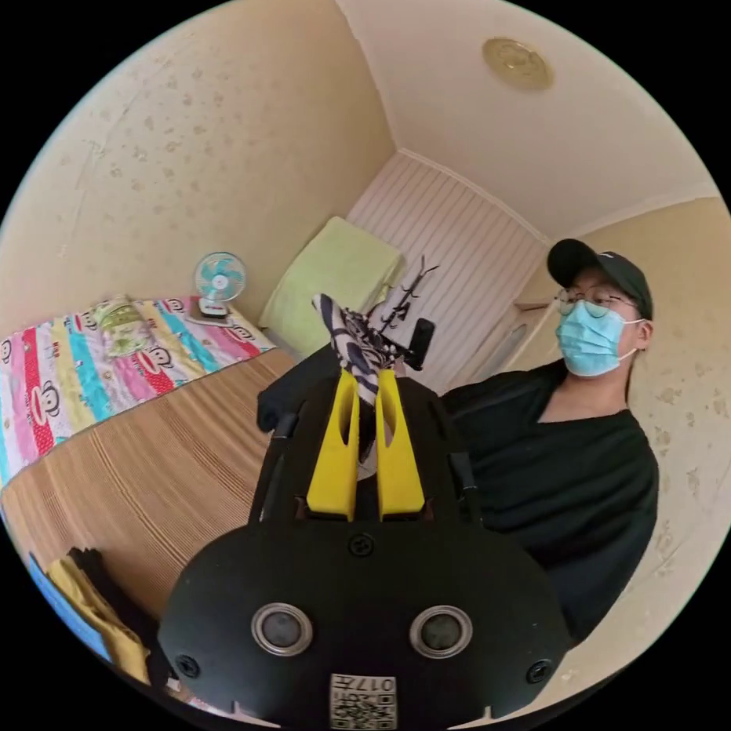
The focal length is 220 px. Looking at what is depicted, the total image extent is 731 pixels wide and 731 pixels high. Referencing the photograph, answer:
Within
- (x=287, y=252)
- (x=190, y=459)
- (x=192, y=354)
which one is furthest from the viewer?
(x=287, y=252)

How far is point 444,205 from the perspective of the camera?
2253 mm

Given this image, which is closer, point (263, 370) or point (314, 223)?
point (263, 370)

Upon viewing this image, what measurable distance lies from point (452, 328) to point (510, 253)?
1.262 meters

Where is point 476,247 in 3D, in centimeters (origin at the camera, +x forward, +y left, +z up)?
(227.4, -133.8, 145.0)

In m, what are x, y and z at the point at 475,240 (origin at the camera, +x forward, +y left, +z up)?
(2.260, -1.333, 1.543)

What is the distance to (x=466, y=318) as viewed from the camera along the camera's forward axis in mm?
2440

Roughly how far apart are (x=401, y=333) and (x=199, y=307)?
208.2 centimetres

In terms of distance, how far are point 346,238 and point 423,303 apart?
1.167 m

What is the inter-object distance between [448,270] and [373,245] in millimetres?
923

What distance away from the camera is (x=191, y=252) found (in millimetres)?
1180

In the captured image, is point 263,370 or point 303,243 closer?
point 263,370

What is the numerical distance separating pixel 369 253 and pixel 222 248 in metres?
1.469

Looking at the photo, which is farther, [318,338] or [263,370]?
[318,338]

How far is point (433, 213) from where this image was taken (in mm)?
2298

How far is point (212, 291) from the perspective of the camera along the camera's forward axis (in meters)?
1.316

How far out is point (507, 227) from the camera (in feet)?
7.032

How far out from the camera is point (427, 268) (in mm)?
2420

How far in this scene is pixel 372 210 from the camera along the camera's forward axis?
7.964ft

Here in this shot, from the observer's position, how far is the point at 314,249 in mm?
2293

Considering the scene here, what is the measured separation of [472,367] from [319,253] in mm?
2214

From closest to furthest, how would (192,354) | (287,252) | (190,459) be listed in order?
1. (190,459)
2. (192,354)
3. (287,252)

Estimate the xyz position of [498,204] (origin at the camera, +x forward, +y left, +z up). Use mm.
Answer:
(2096, -1690, 2104)
